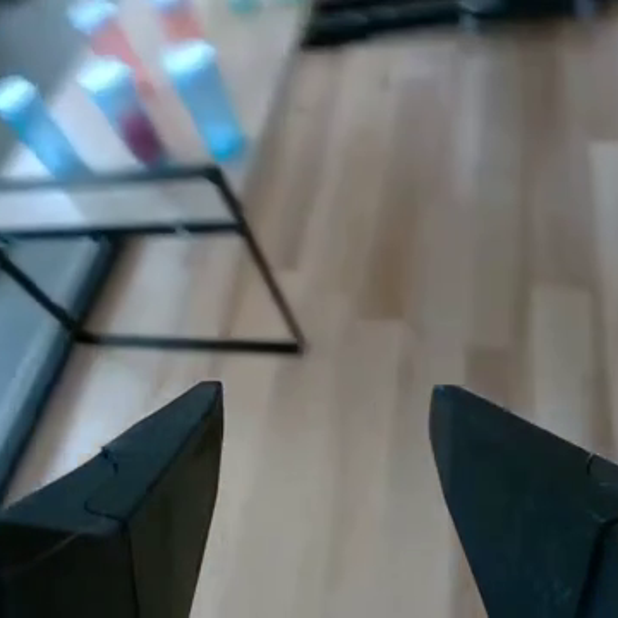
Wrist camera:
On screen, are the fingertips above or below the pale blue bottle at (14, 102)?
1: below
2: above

1

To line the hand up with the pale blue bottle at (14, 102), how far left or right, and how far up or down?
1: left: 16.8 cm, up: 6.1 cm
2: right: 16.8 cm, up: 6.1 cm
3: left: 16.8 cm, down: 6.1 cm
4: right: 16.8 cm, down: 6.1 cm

1

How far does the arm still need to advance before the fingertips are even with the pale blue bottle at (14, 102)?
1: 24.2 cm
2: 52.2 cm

1

